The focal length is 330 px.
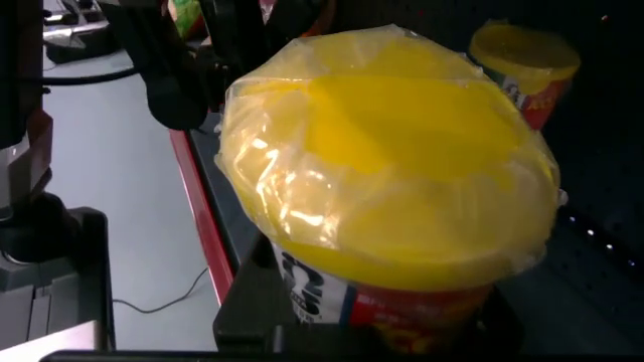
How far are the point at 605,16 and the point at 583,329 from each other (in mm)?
262

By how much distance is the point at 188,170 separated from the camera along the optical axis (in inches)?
16.82

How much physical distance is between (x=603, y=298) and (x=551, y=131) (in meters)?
0.157

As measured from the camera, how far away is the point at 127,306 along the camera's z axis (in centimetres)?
114.4

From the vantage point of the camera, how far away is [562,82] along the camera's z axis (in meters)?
0.206

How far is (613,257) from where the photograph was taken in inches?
11.28

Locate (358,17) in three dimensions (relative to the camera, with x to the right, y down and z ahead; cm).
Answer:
(6.0, -25.2, 50.3)

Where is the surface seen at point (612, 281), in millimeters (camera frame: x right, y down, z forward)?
(257, 87, 288)

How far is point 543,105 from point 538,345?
8.31 inches

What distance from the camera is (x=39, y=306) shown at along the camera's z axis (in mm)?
663

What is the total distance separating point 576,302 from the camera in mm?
308

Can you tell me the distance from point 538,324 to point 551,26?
0.863ft

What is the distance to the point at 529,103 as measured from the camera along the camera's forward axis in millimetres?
210

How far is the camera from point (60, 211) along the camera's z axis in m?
0.707

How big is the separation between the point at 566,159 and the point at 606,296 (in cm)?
12.6

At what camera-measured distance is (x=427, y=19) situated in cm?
40.4

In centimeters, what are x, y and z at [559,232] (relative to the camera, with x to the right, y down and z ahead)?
(23.5, 5.0, 32.0)
